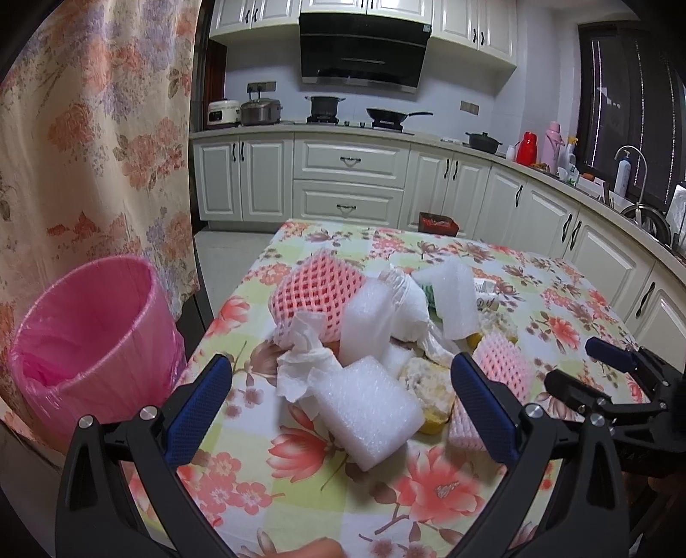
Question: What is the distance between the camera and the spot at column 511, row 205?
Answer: The distance from the camera to the spot at column 511, row 205 is 127.5 cm.

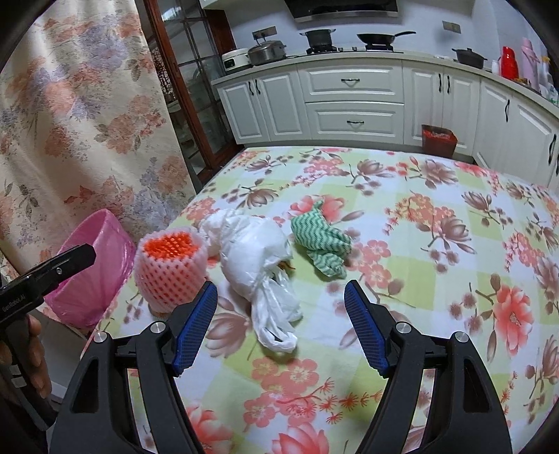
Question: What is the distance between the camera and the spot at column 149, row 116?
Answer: The distance from the camera to the spot at column 149, row 116 is 48.3 cm.

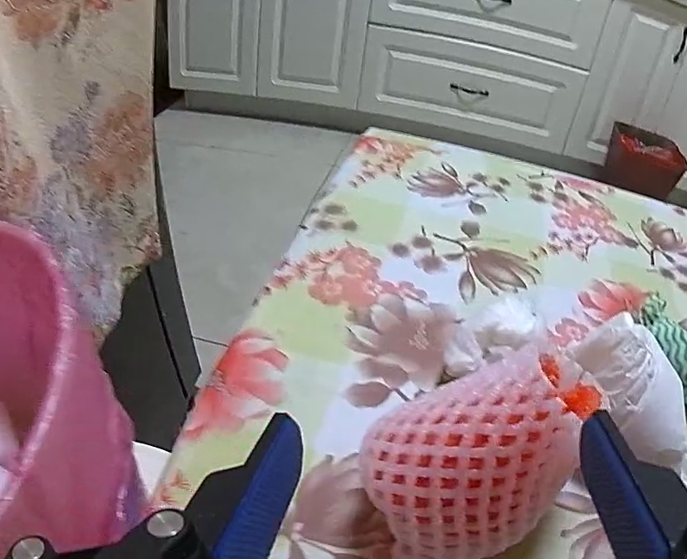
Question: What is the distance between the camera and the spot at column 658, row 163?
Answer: The distance from the camera to the spot at column 658, row 163 is 133.2 cm.

